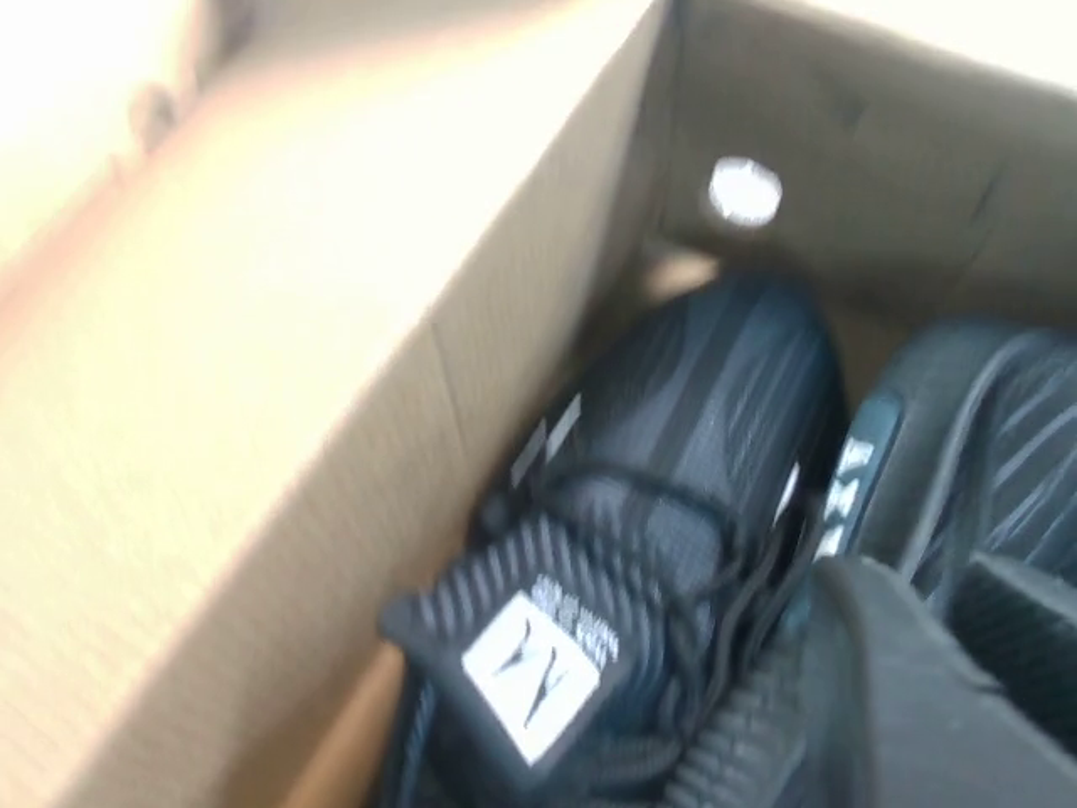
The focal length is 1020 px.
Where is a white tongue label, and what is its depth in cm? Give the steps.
Location: (525, 664)
Edges: (482, 633), (570, 721)
Size in pixels = √((570 - 482)² + (721 - 633)²) = 124 px
True size ≈ 2.6 cm
Depth = focal length × true size / size in pixels = 1020 × 2.6 / 124 = 21.4 cm
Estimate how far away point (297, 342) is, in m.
0.231
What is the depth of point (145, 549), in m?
0.210
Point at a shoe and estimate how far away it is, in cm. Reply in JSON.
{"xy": [574, 648], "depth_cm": 22.0}
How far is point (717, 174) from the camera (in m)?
0.324
